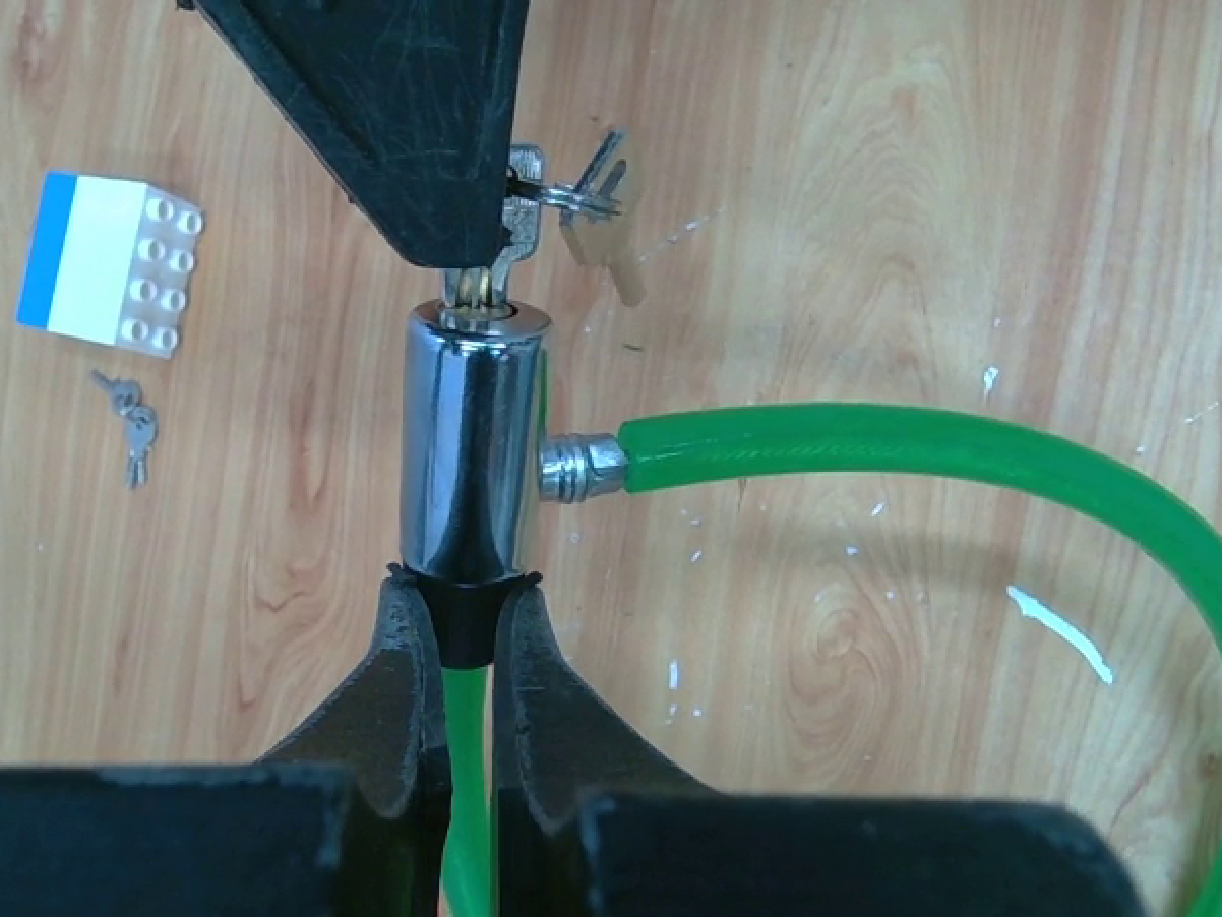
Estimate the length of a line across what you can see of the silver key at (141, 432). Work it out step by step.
Real size ~ 3.4 cm
Endpoints: (140, 403), (143, 482)
Size in the image = sqrt((143 - 140)**2 + (482 - 403)**2) = 79 px
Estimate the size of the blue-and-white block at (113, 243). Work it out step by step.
Real size ~ 6.3 cm
Endpoints: (94, 340), (127, 181)
Size in the image = sqrt((127 - 94)**2 + (340 - 181)**2) = 162 px
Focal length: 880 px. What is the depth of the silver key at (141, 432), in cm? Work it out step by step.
Distance from the camera = focal length * real size / size in the image = 880 * 3.4 / 79 = 37.9 cm
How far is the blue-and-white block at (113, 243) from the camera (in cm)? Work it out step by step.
Distance from the camera = focal length * real size / size in the image = 880 * 6.3 / 162 = 34.2 cm
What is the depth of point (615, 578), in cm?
28.7
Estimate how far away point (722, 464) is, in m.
0.14
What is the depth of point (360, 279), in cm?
33.1
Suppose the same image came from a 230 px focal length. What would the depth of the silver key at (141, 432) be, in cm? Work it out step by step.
Distance from the camera = focal length * real size / size in the image = 230 * 3.4 / 79 = 9.9 cm
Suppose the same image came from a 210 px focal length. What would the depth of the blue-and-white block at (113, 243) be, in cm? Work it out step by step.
Distance from the camera = focal length * real size / size in the image = 210 * 6.3 / 162 = 8.2 cm
